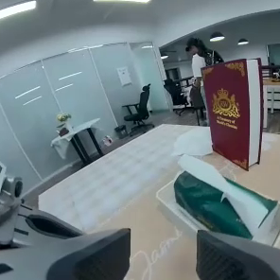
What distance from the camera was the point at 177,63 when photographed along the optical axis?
493.6cm

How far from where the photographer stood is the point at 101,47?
329.3 centimetres

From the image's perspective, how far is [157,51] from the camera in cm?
415.1

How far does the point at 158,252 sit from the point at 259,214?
7.26 inches

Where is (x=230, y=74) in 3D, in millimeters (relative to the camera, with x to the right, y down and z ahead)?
(193, -154, 272)

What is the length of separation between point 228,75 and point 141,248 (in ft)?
1.344

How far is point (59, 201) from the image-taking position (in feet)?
1.549

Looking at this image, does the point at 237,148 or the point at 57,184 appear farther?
the point at 57,184

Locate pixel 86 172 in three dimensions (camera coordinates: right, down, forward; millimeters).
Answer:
(-240, 139, 619)

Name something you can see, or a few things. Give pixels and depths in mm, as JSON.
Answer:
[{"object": "white tissue", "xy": [240, 194], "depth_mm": 140}, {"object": "pack", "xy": [212, 205], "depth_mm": 166}]

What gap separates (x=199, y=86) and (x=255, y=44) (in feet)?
10.063

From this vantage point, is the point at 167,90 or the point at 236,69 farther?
the point at 167,90

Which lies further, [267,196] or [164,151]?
[164,151]

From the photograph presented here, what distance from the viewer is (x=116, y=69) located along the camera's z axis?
358.4cm

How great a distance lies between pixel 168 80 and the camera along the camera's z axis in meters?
3.914

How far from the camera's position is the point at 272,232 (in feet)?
0.461

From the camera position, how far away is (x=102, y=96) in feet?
11.342

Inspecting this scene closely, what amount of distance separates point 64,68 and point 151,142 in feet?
10.565
